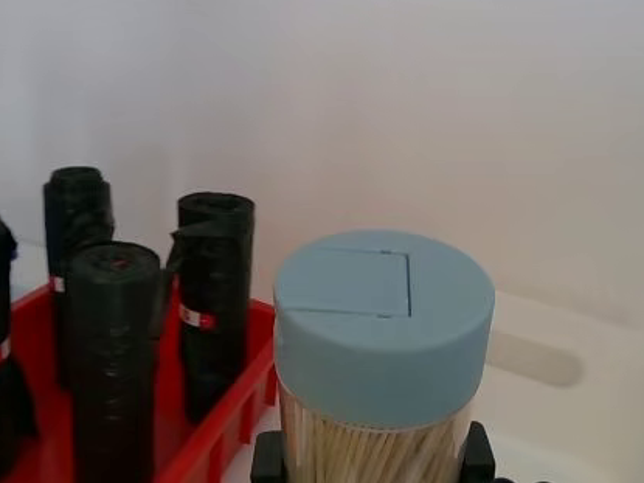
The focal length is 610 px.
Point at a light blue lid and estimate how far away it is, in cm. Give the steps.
Position in the image: (384, 312)
Edge pixels: (276, 330), (488, 330)
Size in pixels = 488 - 276 = 212 px
Physical size ≈ 4.1 cm
Distance from the camera = focal length * physical size / size in pixels = 610 * 4.1 / 212 = 11.8 cm
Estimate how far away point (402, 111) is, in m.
0.467
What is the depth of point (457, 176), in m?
0.471
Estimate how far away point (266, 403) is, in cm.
44.6
